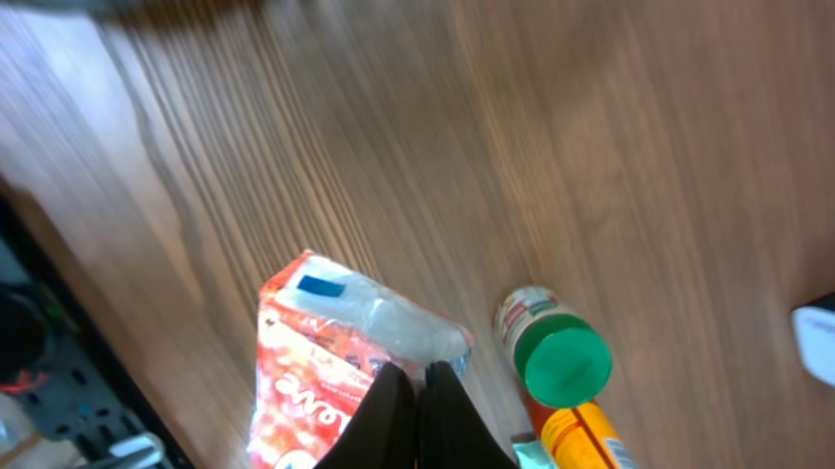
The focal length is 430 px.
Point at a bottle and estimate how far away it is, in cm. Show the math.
Pixel: (555, 347)
Opposite edges: (502, 302), (596, 395)
Size in the image = sqrt((596 - 502)^2 + (395 - 302)^2) = 132 px
Actual size ≈ 9.9 cm
Depth = focal length * actual size / size in the image = 430 * 9.9 / 132 = 32.2 cm
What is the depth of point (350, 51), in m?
0.314
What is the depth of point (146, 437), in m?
0.354
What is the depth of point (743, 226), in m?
0.383
